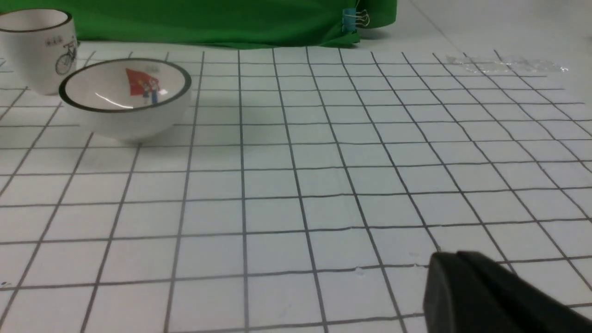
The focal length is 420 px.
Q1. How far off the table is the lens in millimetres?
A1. 234 millimeters

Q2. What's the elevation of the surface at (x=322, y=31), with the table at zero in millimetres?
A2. 26 millimeters

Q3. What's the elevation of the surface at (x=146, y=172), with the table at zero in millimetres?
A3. 0 millimeters

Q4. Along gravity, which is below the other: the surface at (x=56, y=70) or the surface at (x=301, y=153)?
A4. the surface at (x=301, y=153)

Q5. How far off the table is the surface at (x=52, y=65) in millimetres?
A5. 39 millimeters

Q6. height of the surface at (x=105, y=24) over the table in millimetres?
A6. 27 millimeters

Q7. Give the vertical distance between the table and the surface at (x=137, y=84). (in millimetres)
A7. 31 millimeters

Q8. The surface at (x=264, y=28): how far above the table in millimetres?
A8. 29 millimeters

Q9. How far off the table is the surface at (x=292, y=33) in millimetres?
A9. 23 millimeters

